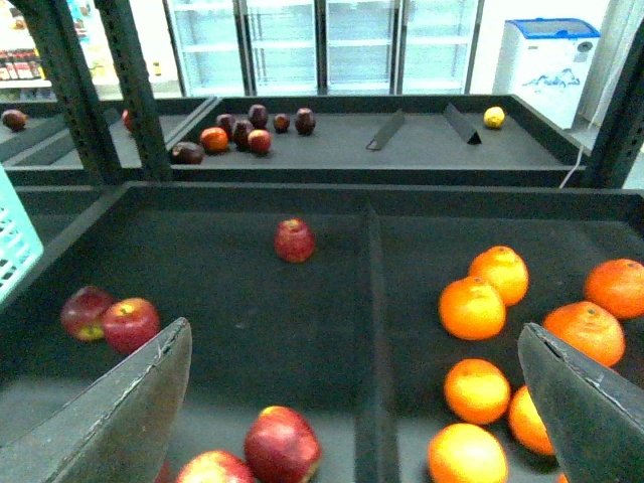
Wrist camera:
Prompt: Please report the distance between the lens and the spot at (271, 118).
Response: Approximately 1.568 m.

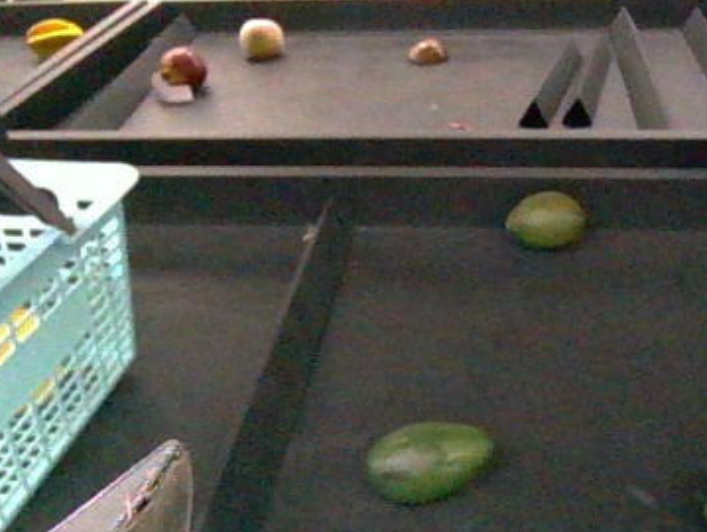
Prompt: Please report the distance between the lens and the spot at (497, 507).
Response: Approximately 0.588 m.

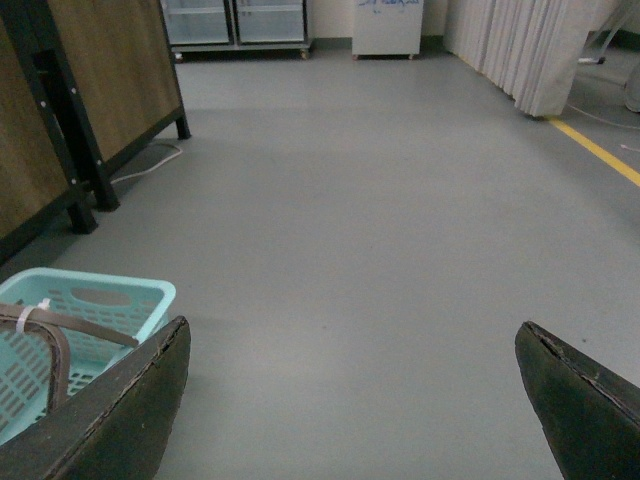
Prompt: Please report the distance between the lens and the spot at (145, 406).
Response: Approximately 0.078 m.

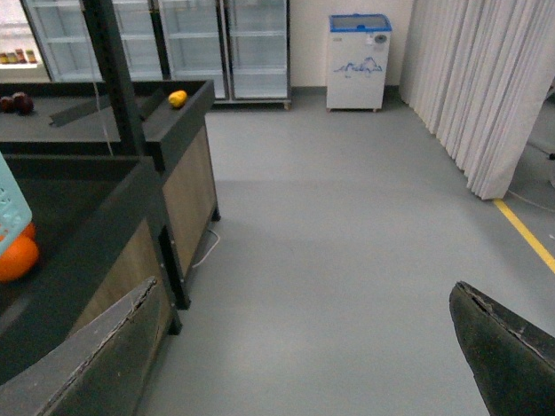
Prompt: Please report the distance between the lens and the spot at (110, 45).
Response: Approximately 0.814 m.

